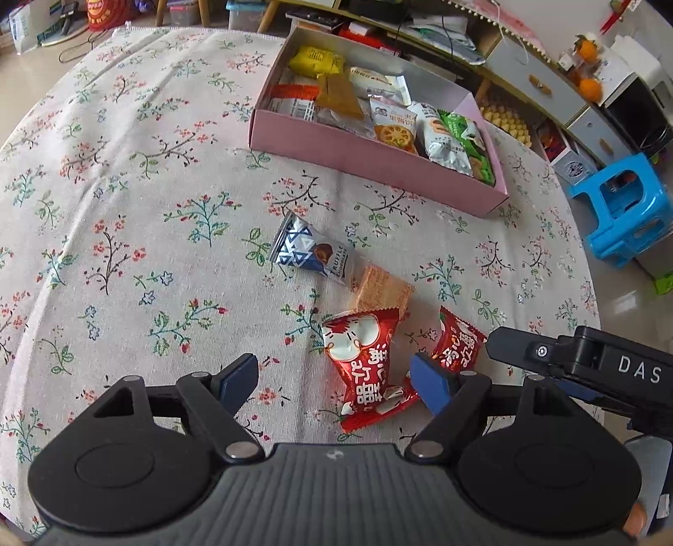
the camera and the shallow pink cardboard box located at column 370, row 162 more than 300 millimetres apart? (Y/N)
N
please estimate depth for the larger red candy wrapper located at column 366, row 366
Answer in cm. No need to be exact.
It's 17 centimetres away.
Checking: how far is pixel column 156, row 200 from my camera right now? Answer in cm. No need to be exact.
19 centimetres or so.
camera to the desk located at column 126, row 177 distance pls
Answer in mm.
That's 189 millimetres.
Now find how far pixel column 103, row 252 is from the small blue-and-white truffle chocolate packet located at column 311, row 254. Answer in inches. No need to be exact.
That's roughly 6 inches.
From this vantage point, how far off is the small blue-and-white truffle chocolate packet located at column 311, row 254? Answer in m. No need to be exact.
0.20 metres, roughly.
